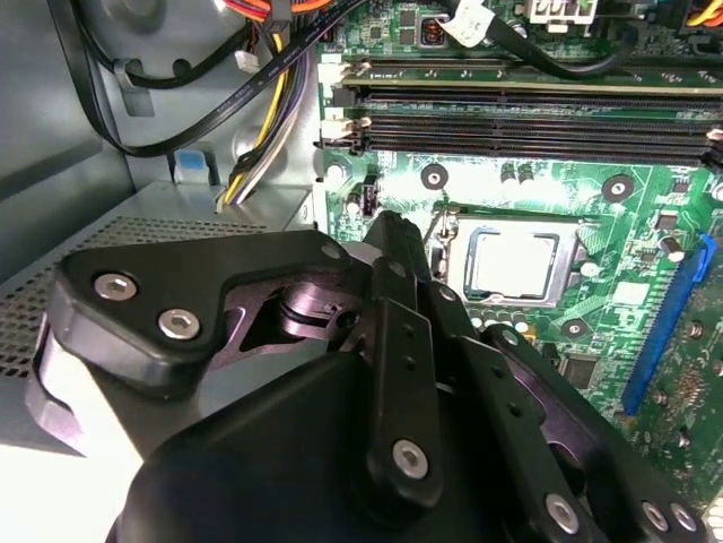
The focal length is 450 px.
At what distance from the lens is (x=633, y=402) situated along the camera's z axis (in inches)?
9.00

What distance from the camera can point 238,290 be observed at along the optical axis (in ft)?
0.29

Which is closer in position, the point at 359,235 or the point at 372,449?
the point at 372,449

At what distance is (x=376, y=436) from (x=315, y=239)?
0.199 ft

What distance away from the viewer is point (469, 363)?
95 mm

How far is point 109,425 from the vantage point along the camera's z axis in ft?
0.21

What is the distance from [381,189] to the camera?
8.01 inches

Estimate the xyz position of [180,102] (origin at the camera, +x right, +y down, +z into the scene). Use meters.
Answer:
(-0.085, -0.078, 0.208)

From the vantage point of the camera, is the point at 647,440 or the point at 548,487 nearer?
the point at 548,487

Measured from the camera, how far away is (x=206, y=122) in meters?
0.18

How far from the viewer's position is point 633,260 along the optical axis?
7.80 inches

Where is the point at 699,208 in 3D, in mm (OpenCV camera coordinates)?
(138, -25, 180)

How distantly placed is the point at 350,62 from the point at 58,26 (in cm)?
9.1

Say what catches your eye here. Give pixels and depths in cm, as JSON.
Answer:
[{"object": "cpu", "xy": [511, 261], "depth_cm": 20.4}]

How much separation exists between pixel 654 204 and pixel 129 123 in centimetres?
24.2

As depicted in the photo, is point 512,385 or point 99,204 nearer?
point 512,385

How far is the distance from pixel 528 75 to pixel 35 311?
17.5 cm

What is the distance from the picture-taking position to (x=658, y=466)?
0.20 metres
